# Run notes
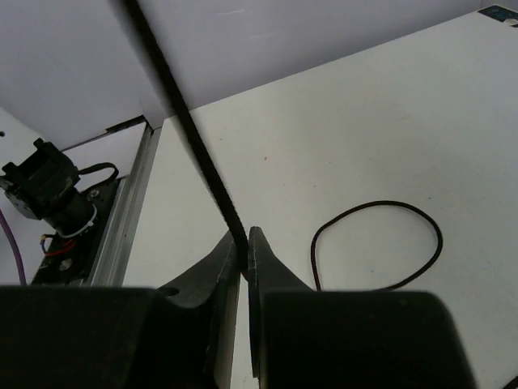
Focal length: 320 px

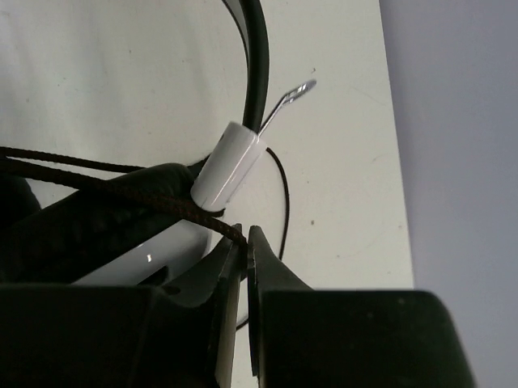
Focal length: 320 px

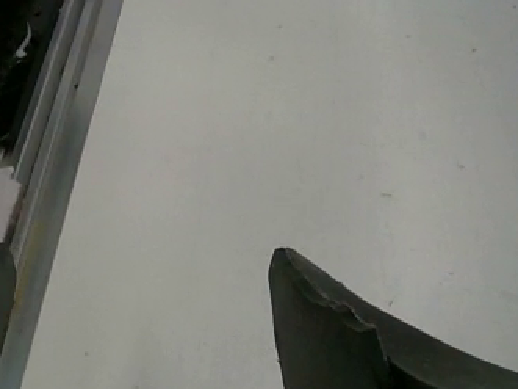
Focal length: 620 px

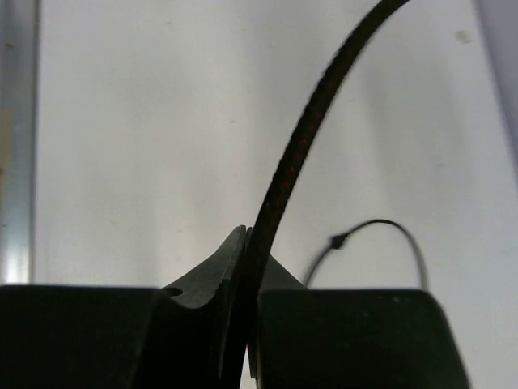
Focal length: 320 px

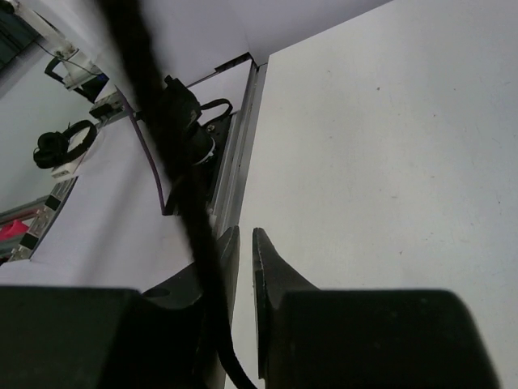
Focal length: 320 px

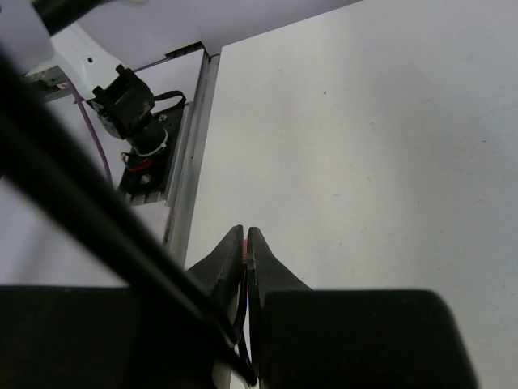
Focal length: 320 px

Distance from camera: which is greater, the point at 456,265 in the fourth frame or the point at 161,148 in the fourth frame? That's the point at 456,265 in the fourth frame.
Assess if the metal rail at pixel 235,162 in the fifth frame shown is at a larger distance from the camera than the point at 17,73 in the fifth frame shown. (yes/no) No.
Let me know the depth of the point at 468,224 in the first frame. 30.9 centimetres, roughly.
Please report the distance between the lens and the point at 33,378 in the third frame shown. About 33.2 centimetres.
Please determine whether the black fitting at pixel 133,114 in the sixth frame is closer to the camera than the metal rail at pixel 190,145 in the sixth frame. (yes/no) Yes.
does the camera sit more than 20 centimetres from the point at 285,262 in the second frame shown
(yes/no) Yes.
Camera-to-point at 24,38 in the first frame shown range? Approximately 58.7 centimetres.
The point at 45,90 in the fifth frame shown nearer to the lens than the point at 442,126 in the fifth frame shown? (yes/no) No.
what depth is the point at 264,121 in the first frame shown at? About 56.2 centimetres.
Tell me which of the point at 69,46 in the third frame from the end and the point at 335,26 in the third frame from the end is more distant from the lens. The point at 335,26 in the third frame from the end is further away.
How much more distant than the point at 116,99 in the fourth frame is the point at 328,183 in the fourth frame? 8.1 centimetres behind.
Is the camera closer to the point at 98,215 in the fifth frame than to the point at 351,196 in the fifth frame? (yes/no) No.
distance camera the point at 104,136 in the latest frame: It's 66.8 centimetres away.
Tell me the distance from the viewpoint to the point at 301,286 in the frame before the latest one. Approximately 8.2 centimetres.
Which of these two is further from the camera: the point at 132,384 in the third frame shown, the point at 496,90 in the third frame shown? The point at 496,90 in the third frame shown, by depth.
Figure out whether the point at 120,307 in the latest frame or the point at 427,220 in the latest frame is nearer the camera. The point at 120,307 in the latest frame, by the look of it.
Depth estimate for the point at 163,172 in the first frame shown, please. 55.0 centimetres, roughly.
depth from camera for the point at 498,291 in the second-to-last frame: About 25.2 centimetres from the camera.
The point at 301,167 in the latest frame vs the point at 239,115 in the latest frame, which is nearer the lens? Going with the point at 301,167 in the latest frame.
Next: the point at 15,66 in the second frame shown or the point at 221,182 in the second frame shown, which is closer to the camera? Should be the point at 221,182 in the second frame shown.
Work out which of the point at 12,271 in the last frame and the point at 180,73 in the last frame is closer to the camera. The point at 12,271 in the last frame, I think.
